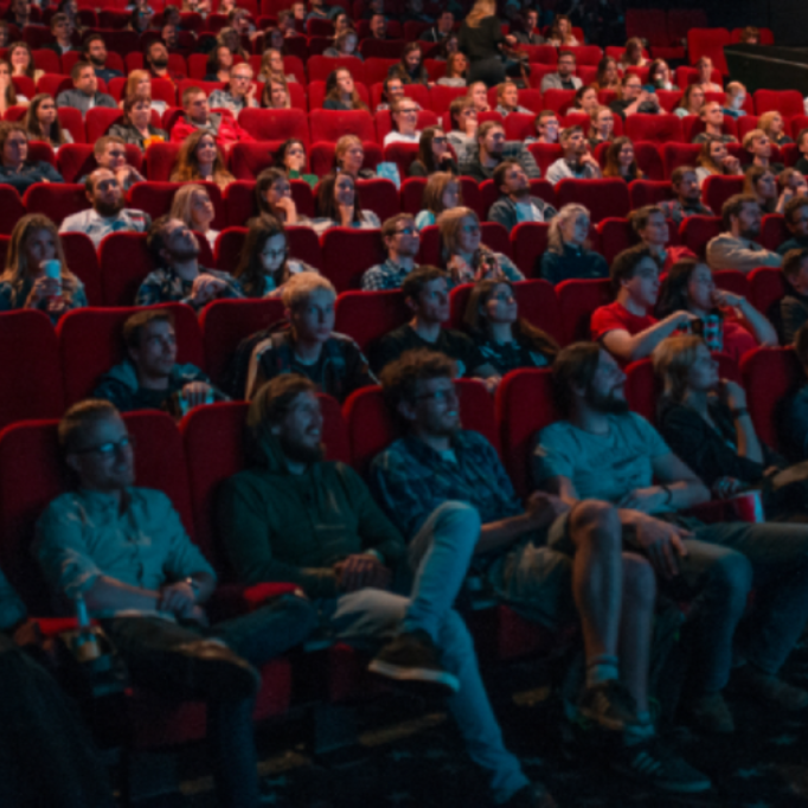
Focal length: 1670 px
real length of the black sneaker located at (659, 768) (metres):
0.29
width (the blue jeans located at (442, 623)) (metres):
0.35
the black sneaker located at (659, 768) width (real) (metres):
0.11
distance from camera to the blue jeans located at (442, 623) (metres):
4.79
